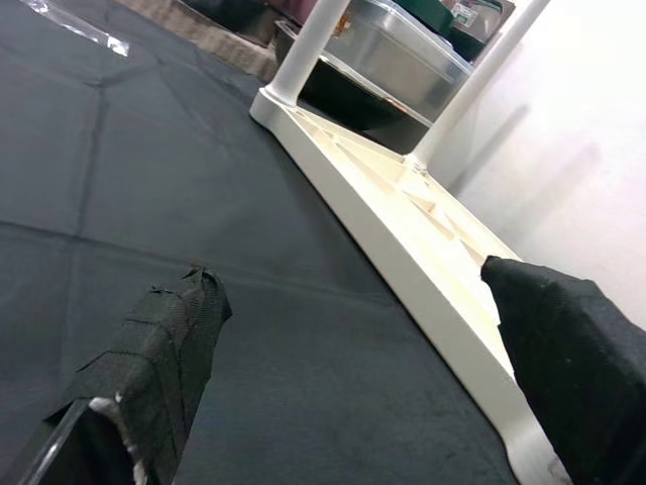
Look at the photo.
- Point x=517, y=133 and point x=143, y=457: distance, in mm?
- 860 millimeters
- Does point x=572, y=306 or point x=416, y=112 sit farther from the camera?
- point x=416, y=112
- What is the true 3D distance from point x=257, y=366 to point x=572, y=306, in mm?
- 156 millimeters
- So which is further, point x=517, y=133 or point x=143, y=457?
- point x=517, y=133
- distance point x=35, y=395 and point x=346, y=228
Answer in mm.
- 305 millimeters
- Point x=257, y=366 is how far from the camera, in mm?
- 201 millimeters
